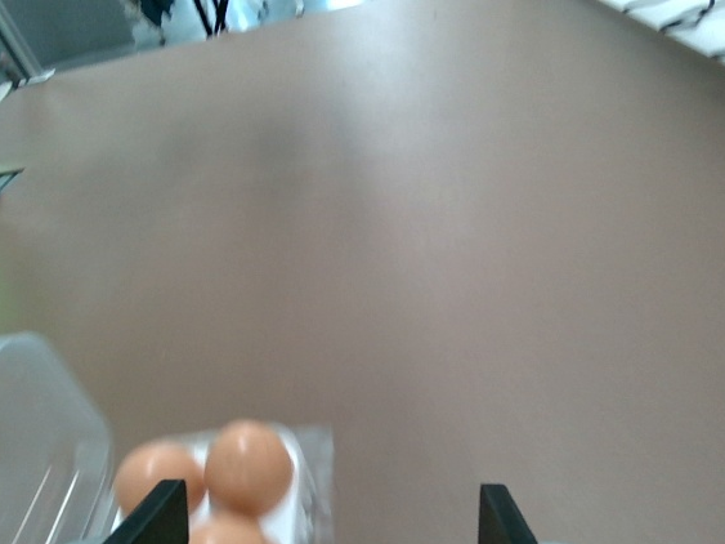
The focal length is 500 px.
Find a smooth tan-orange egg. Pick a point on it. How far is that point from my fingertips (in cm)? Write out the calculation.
Where the fingertips would meet: pixel (337, 493), depth ≈ 16.4 cm
Smooth tan-orange egg: pixel (159, 460), depth ≈ 22.9 cm
Ahead = object depth - fingertip depth = 22.9 - 16.4 = 6.5 cm
Right of the fingertips ≈ -8.7 cm
Down from the fingertips ≈ 0.9 cm
Total distance = sqrt(ahead^2 + right^2 + down^2) = sqrt(6.5^2 + (-8.7)^2 + 0.9^2) = 10.9 cm
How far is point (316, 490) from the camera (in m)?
0.270
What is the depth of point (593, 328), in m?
0.320
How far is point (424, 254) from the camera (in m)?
0.408
